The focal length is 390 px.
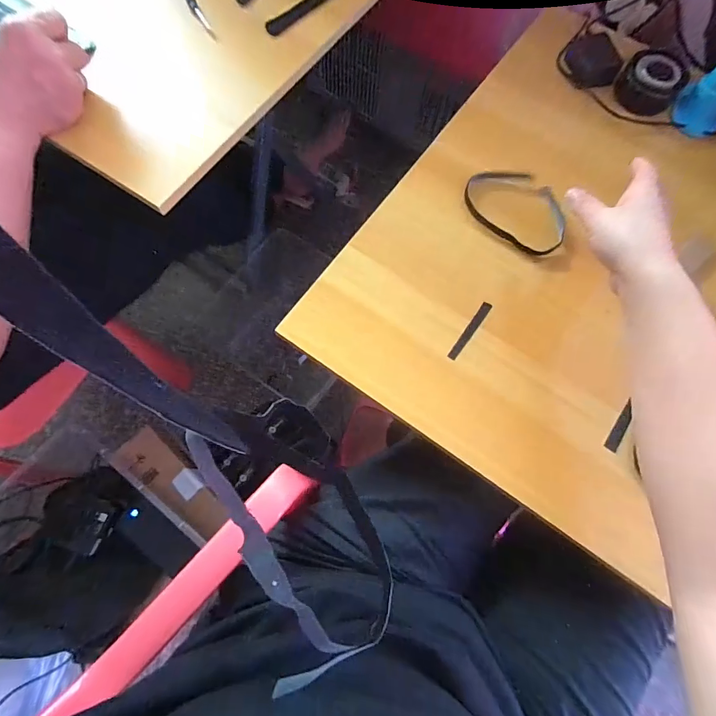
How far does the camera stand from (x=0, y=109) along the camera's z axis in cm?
37.1

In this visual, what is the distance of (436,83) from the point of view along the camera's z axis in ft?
3.18

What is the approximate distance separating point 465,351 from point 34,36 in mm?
498

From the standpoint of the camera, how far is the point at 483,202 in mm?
457

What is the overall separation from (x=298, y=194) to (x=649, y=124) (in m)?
0.71

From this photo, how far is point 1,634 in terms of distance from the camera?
20.48 inches

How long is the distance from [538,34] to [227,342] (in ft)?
2.52

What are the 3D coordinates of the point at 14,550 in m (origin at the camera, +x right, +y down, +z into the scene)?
(-0.504, 0.281, 0.559)

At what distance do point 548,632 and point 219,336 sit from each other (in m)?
0.80

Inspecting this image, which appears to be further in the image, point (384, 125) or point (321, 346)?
point (384, 125)

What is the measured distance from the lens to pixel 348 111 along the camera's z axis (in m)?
1.04

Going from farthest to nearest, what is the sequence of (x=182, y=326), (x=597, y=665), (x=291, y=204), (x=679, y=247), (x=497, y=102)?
1. (x=291, y=204)
2. (x=182, y=326)
3. (x=497, y=102)
4. (x=679, y=247)
5. (x=597, y=665)

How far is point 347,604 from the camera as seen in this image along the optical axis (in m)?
0.31

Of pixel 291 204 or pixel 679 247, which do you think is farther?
pixel 291 204

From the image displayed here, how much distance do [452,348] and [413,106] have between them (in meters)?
0.87

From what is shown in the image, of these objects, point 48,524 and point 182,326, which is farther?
point 182,326

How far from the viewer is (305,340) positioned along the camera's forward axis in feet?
1.28

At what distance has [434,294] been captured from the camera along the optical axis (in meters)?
0.41

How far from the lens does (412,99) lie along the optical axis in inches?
39.40

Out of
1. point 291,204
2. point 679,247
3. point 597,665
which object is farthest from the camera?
point 291,204

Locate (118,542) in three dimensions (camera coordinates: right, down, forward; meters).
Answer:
(-0.381, 0.293, 0.607)

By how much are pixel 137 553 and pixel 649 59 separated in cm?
102.0

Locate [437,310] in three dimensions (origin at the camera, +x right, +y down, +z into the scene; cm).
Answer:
(8.1, -4.8, 40.8)
